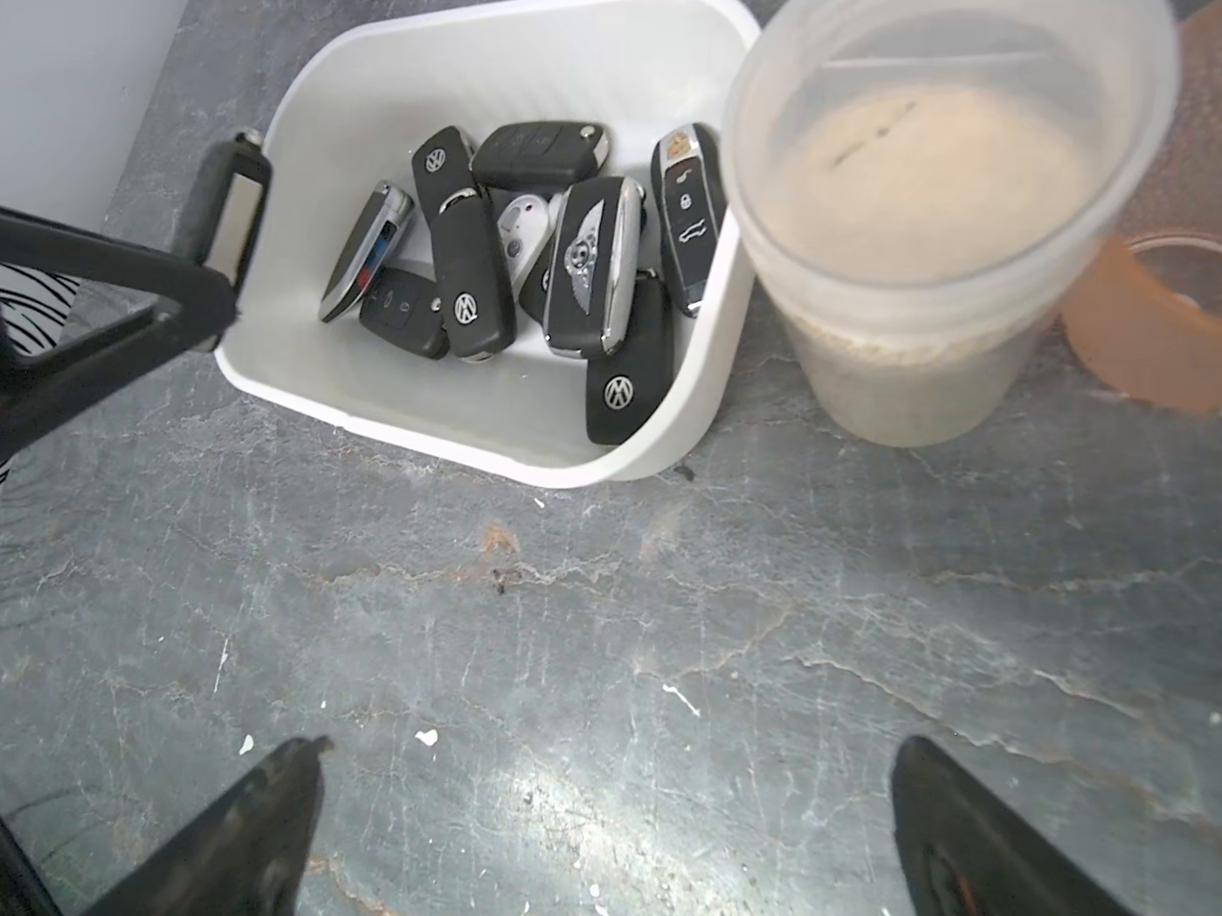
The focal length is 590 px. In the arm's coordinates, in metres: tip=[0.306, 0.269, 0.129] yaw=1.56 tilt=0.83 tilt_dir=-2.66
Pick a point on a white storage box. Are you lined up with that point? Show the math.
White storage box: at (622, 56)
Spot straight below the gripper: (772, 660)
Gap right in the picture ≈ -0.038 m
Gap up in the picture ≈ 0.211 m
Picture right, in the arm's axes = (cos(yaw), sin(yaw)) = (cos(1.56), sin(1.56)) = (0.011, 1.000)
Picture up, in the arm's axes = (-sin(yaw), cos(yaw)) = (-1.000, 0.011)
Move = gap right × picture right + gap up × picture up = -0.038 × (0.011, 1.000) + 0.211 × (-1.000, 0.011) = (-0.211, -0.036) m
Target = tip + move = (0.306, 0.269) + (-0.211, -0.036) = (0.095, 0.233) m
Length of the move = √((-0.211)² + (-0.036)²) = 0.214 m
Lined up (within 0.02 m)? 0.214 ≥ 0.02, so no
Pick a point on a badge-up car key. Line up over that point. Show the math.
Badge-up car key: at (593, 252)
Spot straight below the gripper: (772, 660)
Gap right in the picture ≈ -0.052 m
Gap up in the picture ≈ 0.137 m
Picture right, in the arm's axes = (cos(yaw), sin(yaw)) = (cos(1.56), sin(1.56)) = (0.011, 1.000)
Picture up, in the arm's axes = (-sin(yaw), cos(yaw)) = (-1.000, 0.011)
Move = gap right × picture right + gap up × picture up = -0.052 × (0.011, 1.000) + 0.137 × (-1.000, 0.011) = (-0.138, -0.050) m
Target = tip + move = (0.306, 0.269) + (-0.138, -0.050) = (0.168, 0.219) m
Length of the move = √((-0.138)² + (-0.050)²) = 0.147 m
Lined up before moving (within 0.02 m)? 0.147 ≥ 0.02, so no
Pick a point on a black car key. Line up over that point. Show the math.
Black car key: at (628, 380)
Spot straight below the gripper: (772, 660)
Gap right in the picture ≈ -0.045 m
Gap up in the picture ≈ 0.093 m
Picture right, in the arm's axes = (cos(yaw), sin(yaw)) = (cos(1.56), sin(1.56)) = (0.011, 1.000)
Picture up, in the arm's axes = (-sin(yaw), cos(yaw)) = (-1.000, 0.011)
Move = gap right × picture right + gap up × picture up = -0.045 × (0.011, 1.000) + 0.093 × (-1.000, 0.011) = (-0.093, -0.044) m
Target = tip + move = (0.306, 0.269) + (-0.093, -0.044) = (0.213, 0.225) m
Length of the move = √((-0.093)² + (-0.044)²) = 0.103 m
Lined up before moving (within 0.02 m)? 0.103 ≥ 0.02, so no
